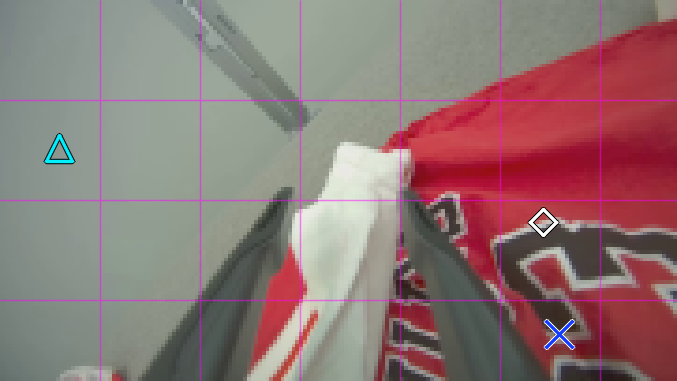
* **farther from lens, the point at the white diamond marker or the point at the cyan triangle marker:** the point at the cyan triangle marker
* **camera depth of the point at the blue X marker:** 8.2cm
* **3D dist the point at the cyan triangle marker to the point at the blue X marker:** 69.6cm
